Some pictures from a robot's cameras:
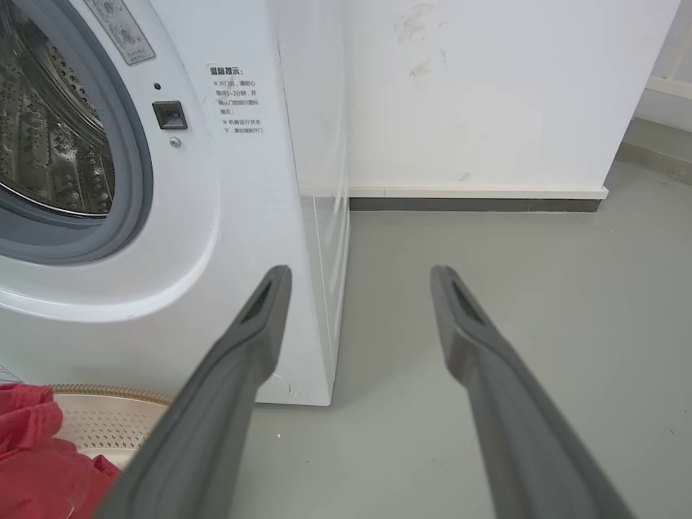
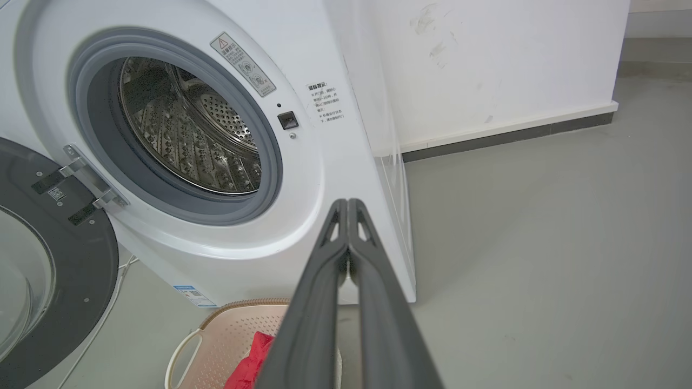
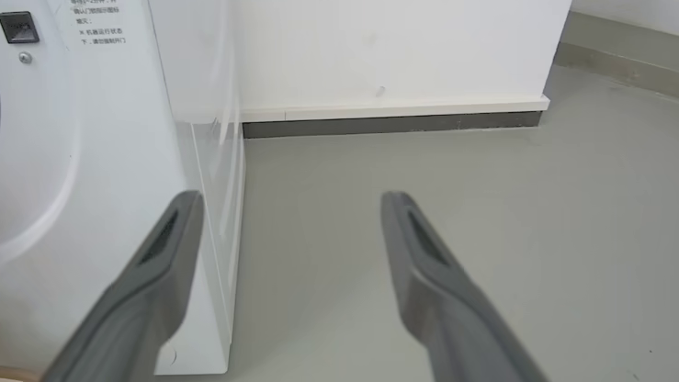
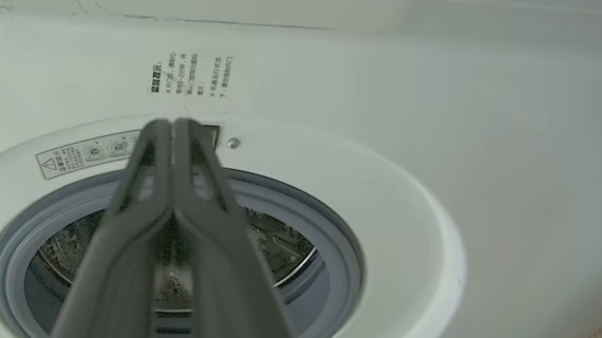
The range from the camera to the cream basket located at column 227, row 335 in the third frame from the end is 58.3 centimeters.
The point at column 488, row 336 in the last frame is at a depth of 57.4 centimeters.
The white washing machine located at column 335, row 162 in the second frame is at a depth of 36.5 centimeters.
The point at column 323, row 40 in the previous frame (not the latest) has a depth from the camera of 91.3 centimeters.
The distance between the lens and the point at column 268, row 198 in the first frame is 30.7 centimeters.
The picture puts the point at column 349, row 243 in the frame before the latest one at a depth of 80.0 centimeters.
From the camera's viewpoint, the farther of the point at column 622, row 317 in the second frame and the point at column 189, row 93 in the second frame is the point at column 189, row 93 in the second frame.
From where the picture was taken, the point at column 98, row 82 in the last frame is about 28.8 centimeters away.
